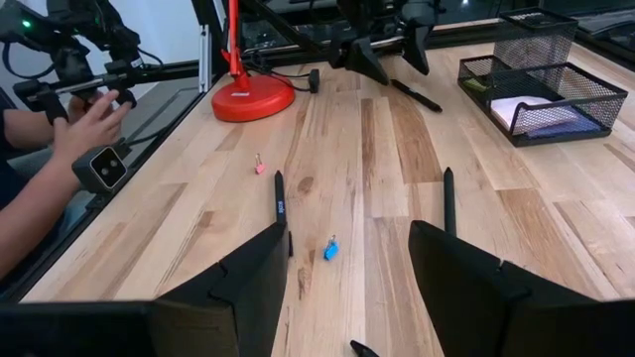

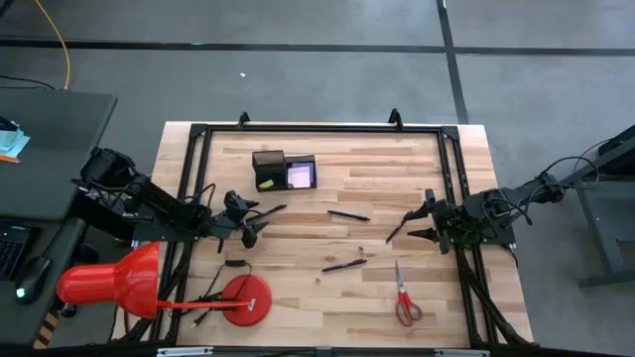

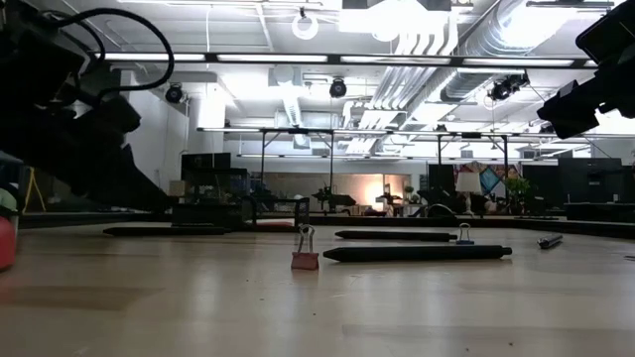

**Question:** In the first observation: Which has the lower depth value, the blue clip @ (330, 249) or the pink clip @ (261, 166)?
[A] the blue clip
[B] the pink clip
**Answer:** [A]

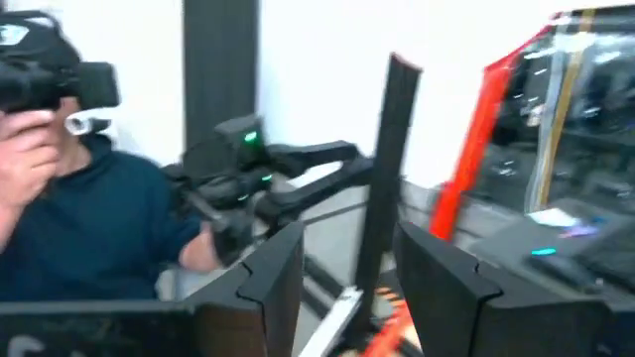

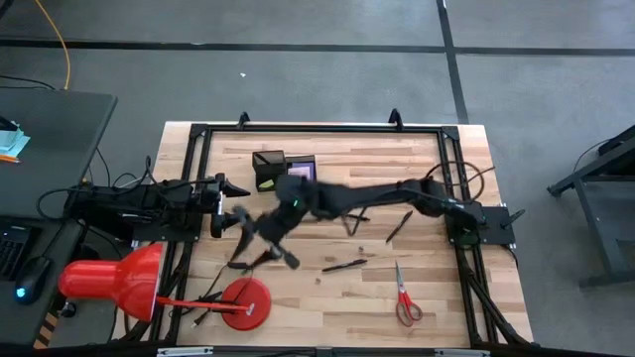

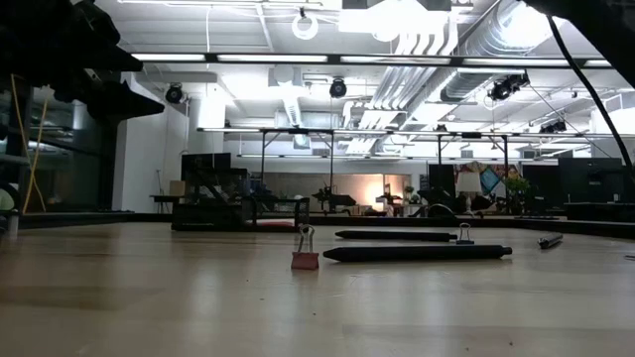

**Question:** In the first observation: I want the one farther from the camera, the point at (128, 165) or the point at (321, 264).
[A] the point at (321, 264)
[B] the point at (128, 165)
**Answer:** [B]

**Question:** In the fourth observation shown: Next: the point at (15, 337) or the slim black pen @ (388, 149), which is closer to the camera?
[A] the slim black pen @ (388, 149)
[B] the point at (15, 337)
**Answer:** [B]

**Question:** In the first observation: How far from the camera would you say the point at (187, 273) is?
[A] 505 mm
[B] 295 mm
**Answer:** [B]

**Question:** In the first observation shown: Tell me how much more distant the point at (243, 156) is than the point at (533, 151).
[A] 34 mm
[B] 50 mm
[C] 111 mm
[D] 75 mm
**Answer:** [D]

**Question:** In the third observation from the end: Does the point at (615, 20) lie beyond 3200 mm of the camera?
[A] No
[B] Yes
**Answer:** [A]

